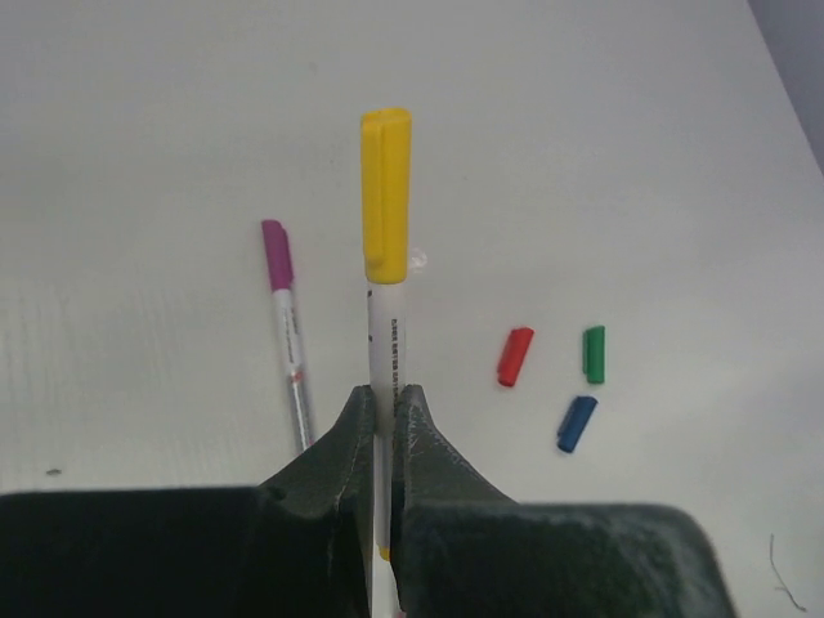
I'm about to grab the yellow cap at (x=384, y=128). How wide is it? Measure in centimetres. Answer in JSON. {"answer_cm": 1.1}
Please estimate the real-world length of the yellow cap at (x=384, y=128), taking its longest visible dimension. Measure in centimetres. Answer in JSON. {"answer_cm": 4.0}
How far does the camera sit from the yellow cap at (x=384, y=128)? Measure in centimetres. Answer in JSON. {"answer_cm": 11.1}
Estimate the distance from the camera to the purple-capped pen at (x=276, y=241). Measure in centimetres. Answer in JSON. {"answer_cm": 27.9}
